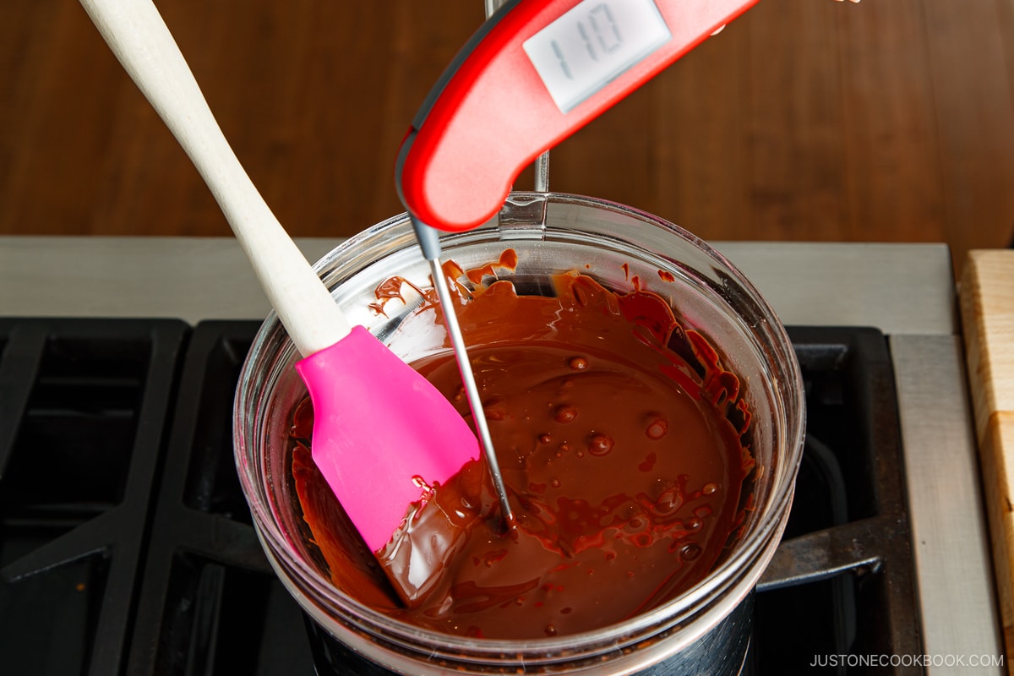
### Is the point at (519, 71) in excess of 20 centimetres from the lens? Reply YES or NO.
YES

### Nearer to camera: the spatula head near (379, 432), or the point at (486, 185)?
the point at (486, 185)

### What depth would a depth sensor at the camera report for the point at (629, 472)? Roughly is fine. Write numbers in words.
fifty-one centimetres

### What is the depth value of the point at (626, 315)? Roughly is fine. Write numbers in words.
fifty-six centimetres

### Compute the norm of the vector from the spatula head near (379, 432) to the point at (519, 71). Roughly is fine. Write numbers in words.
fifteen centimetres

